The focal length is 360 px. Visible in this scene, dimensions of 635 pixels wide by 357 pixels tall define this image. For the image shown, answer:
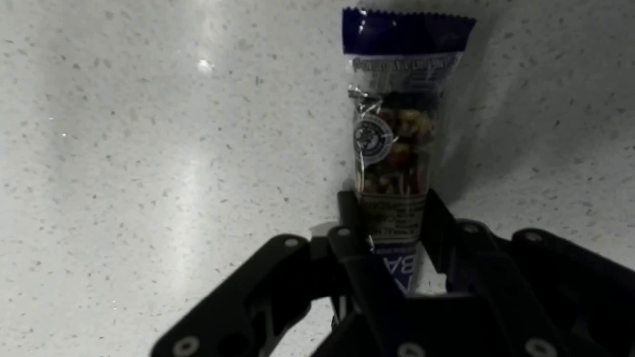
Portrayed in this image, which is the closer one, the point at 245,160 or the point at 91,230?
the point at 245,160

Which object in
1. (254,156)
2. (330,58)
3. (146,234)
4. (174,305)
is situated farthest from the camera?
(174,305)

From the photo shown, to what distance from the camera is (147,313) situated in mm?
214

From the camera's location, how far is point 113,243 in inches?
7.55

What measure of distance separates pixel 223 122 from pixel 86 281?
131 millimetres

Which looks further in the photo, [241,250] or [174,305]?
[174,305]

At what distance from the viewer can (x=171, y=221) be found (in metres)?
0.18

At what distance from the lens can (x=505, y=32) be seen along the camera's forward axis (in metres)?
0.14

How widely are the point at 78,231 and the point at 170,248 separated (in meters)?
0.05

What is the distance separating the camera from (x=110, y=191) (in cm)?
17.8

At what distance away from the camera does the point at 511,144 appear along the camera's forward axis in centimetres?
15.7

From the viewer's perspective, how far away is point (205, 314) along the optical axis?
0.09 meters

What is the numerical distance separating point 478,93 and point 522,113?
21mm

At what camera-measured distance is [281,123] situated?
6.21 inches

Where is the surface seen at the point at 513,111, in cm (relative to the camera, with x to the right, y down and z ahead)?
(8.0, -2.6, 15.0)

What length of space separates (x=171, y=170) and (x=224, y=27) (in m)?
0.07

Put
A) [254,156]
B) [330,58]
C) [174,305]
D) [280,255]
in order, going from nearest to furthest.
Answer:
1. [280,255]
2. [330,58]
3. [254,156]
4. [174,305]

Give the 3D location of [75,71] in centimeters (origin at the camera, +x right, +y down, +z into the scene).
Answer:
(-10.3, -4.3, 15.2)

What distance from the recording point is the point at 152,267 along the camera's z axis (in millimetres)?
198

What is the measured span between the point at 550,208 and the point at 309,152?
0.12m

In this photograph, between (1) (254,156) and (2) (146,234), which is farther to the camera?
(2) (146,234)

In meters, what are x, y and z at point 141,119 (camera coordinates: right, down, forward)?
(-0.079, -0.024, 0.160)
